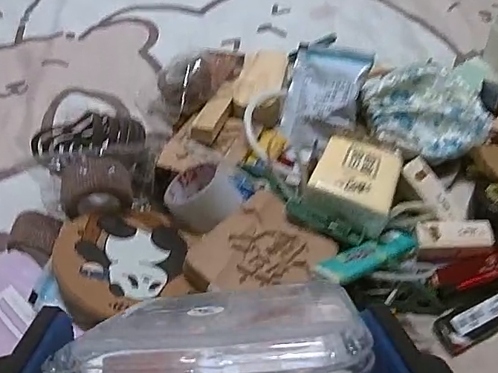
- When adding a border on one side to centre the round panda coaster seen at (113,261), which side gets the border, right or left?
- Left
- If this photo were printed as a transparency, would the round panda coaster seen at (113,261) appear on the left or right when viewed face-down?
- Right
